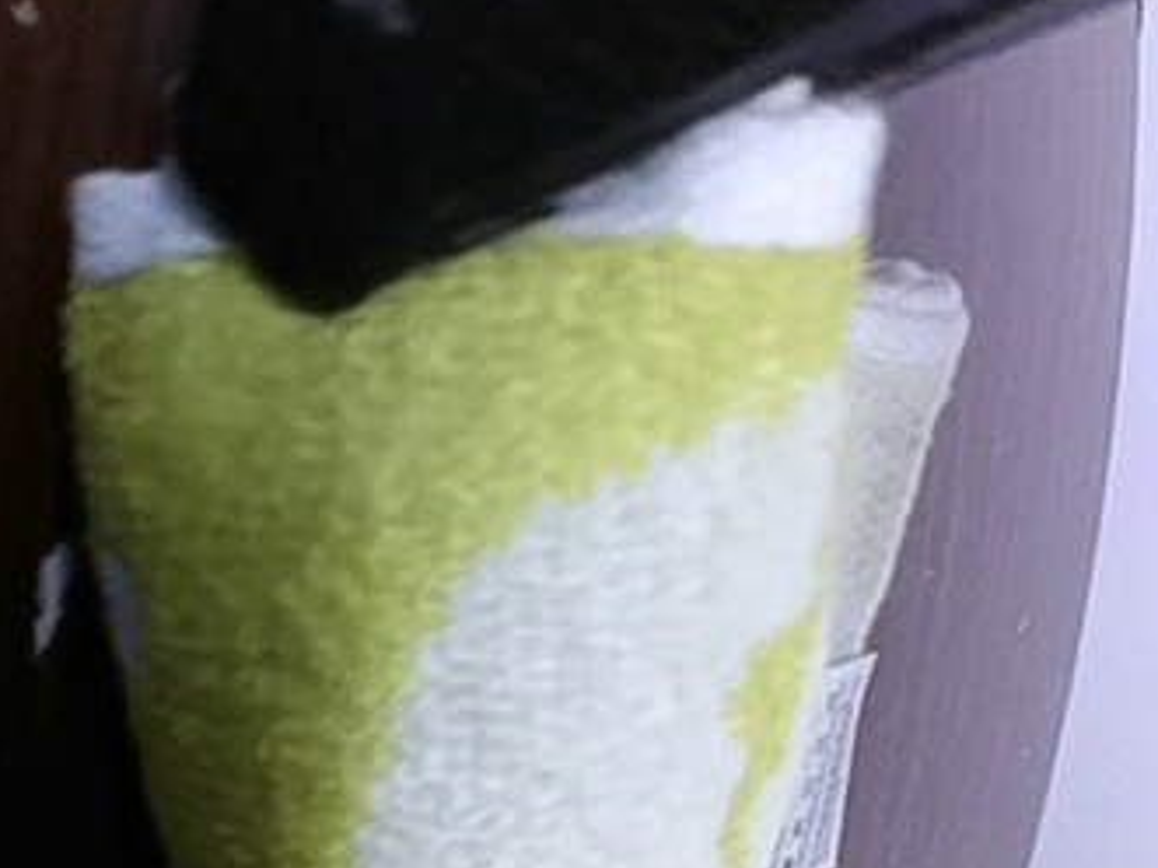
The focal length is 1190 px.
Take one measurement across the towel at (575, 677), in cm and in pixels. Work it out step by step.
Real size ≈ 4.3 cm
Edge pixels: (135, 728), (817, 649)
Apparent size = √((817 - 135)² + (728 - 649)²) = 687 px
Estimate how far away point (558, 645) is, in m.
0.06
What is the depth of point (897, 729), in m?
0.26
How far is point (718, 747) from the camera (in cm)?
6.6
